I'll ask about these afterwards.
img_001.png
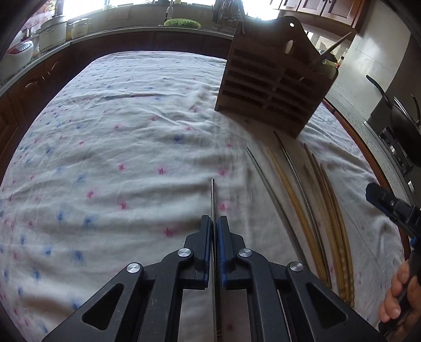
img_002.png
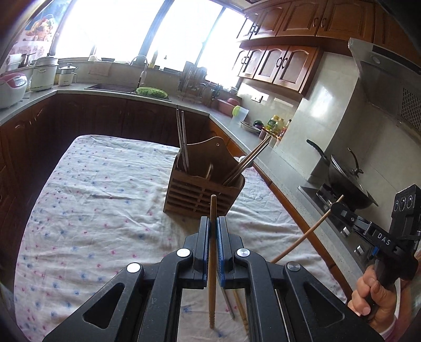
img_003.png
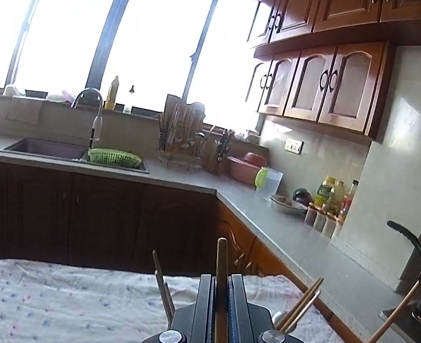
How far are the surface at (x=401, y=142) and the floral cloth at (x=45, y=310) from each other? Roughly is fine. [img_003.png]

Around 1.13 metres

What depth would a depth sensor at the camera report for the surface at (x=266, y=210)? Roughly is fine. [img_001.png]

Around 0.14 metres

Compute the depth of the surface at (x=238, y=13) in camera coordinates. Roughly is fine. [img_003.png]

Around 1.94 metres

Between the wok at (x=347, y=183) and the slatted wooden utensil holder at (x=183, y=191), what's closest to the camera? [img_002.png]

The slatted wooden utensil holder

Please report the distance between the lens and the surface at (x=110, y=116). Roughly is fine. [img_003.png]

Around 1.66 metres

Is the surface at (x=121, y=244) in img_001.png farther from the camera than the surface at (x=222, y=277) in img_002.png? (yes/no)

Yes

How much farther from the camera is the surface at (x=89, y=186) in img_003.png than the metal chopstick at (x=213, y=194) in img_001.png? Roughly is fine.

1.08 metres

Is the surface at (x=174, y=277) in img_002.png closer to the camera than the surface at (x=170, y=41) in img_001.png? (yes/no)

Yes

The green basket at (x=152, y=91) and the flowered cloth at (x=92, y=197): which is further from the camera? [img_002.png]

The green basket

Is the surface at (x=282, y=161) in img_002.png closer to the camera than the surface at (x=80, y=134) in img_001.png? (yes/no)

No

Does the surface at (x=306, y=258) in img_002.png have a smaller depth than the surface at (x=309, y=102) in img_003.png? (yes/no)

Yes

